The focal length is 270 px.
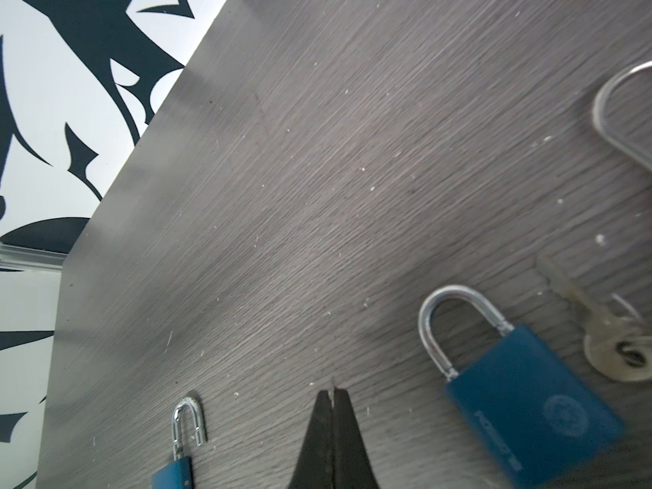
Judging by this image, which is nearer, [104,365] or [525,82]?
[525,82]

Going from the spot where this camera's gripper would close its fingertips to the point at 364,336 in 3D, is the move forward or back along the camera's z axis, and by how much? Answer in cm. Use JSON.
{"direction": "forward", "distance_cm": 4.6}

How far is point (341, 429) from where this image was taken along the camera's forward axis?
7.2 centimetres

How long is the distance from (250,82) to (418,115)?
0.188 m

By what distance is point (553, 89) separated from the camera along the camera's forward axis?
110 millimetres

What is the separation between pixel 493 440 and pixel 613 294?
0.060 m

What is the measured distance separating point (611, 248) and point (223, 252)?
235 mm

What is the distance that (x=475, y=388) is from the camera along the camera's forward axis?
94 mm

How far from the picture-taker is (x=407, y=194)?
0.141 m

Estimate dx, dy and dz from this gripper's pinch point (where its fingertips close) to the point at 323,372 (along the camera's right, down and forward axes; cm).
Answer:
(-0.3, 1.5, 5.7)

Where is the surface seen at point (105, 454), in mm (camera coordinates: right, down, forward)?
(-238, 214, 299)

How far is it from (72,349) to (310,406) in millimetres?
501

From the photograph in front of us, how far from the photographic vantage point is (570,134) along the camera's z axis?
0.103 m

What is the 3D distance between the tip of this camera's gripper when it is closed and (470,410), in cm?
4.9

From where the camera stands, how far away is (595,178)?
3.79 inches

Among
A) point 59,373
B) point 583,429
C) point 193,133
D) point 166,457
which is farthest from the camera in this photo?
point 59,373

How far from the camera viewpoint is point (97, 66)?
399mm

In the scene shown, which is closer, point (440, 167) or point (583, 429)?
point (583, 429)

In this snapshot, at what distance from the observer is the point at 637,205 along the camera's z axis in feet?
0.290

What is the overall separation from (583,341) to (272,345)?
15.4 cm

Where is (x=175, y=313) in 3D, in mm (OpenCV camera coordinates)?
(-143, 62, 265)

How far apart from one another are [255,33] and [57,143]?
0.414m

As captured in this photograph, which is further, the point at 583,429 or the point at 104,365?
the point at 104,365

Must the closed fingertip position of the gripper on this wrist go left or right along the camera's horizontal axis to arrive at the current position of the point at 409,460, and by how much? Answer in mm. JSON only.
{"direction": "right", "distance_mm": 34}

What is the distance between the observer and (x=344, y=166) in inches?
6.76

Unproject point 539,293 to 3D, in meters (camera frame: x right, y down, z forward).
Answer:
(0.079, 0.017, 0.099)

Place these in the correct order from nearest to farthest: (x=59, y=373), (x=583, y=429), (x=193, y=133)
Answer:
(x=583, y=429) → (x=193, y=133) → (x=59, y=373)
